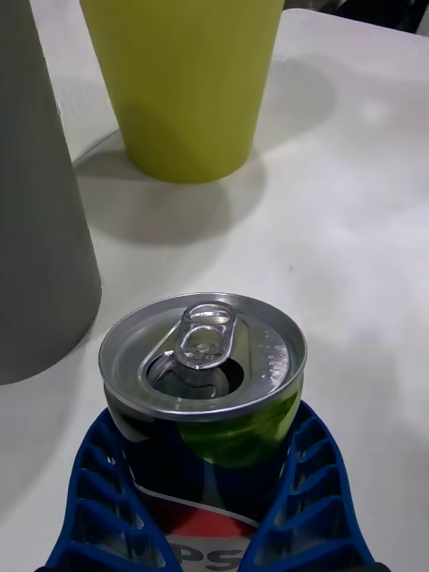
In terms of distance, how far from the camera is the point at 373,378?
0.895ft

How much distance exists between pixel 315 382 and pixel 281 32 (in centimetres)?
65.5

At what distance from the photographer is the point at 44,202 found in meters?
0.182

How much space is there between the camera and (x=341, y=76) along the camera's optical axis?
546mm

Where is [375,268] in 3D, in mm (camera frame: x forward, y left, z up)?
(333, -155, 18)

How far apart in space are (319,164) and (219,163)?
0.127 m

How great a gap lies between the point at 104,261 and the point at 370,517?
29.0 centimetres

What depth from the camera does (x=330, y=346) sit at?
0.943ft

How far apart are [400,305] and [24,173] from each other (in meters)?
0.303

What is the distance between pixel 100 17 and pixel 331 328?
0.308 metres

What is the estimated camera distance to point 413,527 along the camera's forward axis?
21.9cm

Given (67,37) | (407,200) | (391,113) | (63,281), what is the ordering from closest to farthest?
1. (63,281)
2. (407,200)
3. (391,113)
4. (67,37)

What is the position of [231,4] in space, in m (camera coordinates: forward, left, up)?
(0.253, -0.013, 0.206)

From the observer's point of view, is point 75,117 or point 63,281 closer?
point 63,281

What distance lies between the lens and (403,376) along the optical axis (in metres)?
0.274

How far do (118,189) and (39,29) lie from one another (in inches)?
19.16

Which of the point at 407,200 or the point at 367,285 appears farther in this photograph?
the point at 407,200

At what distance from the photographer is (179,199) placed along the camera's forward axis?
15.09 inches

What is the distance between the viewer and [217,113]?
33.0 centimetres

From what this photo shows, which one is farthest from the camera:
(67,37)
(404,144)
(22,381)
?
(67,37)

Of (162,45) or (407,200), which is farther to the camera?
(407,200)

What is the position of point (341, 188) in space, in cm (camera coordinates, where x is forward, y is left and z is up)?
(39.7, -14.6, 11.3)

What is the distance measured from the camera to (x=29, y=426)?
250 millimetres
